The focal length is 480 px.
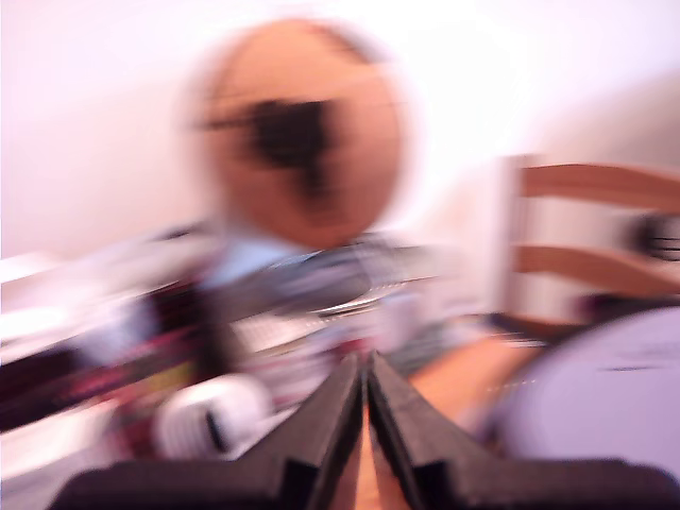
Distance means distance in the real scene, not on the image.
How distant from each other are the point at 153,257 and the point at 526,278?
635 millimetres

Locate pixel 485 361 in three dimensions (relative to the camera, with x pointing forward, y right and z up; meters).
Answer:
(0.570, 0.167, -0.129)

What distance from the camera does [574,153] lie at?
1.09 m

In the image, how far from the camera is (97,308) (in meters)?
0.42

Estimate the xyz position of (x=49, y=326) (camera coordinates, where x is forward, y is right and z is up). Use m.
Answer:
(0.417, -0.254, -0.064)

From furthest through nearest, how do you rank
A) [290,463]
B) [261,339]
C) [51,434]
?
[261,339]
[51,434]
[290,463]

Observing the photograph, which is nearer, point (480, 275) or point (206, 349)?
point (206, 349)

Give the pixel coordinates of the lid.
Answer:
[600, 398]

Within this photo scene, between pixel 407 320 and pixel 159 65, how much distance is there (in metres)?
0.43

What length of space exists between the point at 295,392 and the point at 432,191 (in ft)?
1.72

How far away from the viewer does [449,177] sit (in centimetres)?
89.9

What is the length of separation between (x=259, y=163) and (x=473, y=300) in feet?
2.24

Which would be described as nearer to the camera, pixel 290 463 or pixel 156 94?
pixel 290 463

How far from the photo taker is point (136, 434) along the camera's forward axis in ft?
1.40

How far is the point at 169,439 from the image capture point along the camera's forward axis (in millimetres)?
403

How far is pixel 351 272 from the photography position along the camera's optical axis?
583 millimetres

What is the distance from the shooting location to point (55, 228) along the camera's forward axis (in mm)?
571

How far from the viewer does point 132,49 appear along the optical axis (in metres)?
0.57
